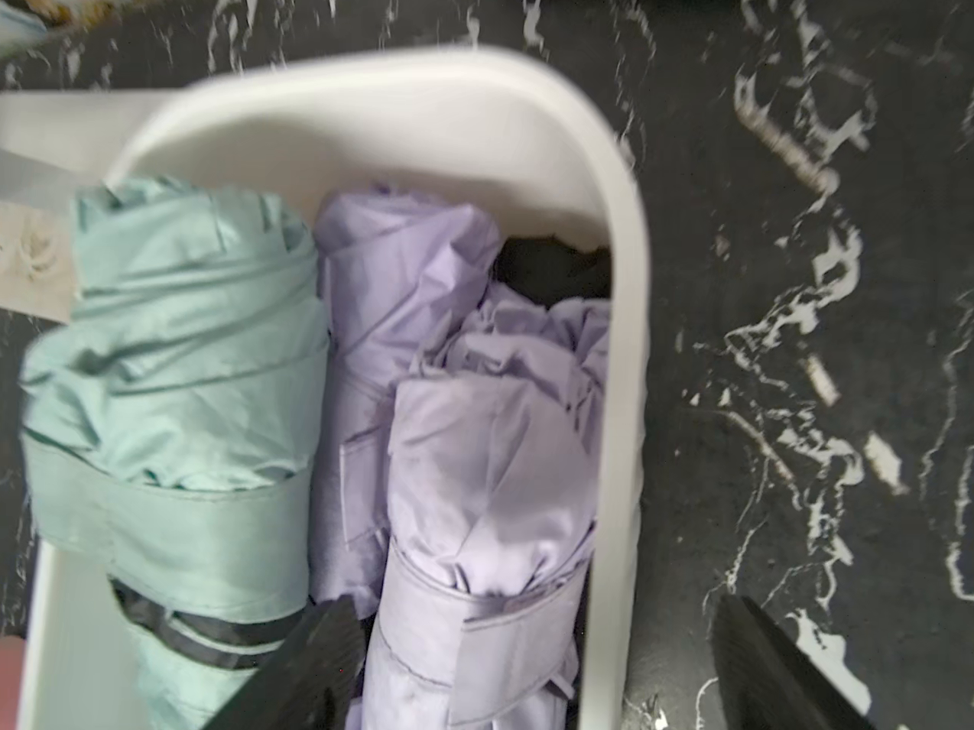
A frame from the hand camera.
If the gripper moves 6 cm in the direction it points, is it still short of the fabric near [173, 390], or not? No.
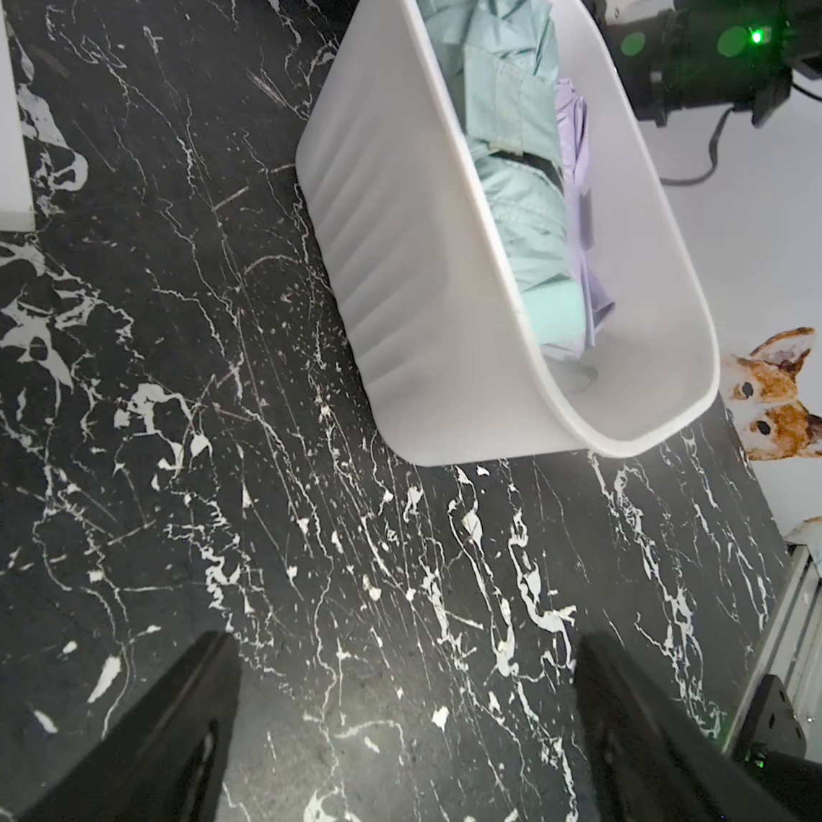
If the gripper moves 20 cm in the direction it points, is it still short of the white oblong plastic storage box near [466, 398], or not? No.
